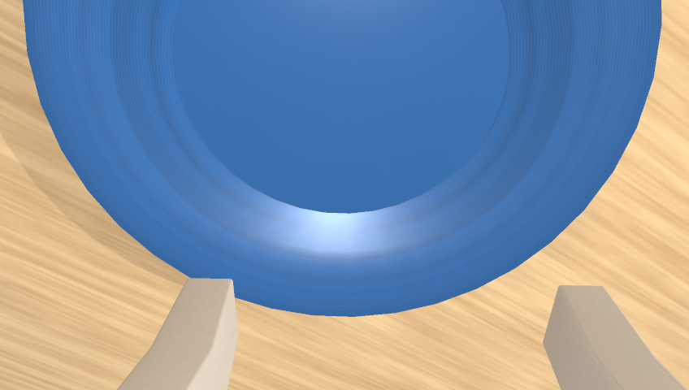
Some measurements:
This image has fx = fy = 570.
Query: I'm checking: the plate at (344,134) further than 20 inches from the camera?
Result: no
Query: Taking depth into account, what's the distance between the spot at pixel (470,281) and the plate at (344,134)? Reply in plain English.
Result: The spot at pixel (470,281) and the plate at (344,134) are 9.4 centimeters apart.
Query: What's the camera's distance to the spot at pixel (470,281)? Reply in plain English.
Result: From the lens, the spot at pixel (470,281) is about 27.6 centimeters away.
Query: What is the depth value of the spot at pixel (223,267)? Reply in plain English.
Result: The distance between the lens and the spot at pixel (223,267) is 27.7 centimeters.
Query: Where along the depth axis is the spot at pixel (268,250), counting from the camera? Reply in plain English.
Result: The spot at pixel (268,250) lies at roughly 27.8 centimeters from the camera.
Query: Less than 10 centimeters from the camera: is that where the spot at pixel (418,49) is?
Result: no
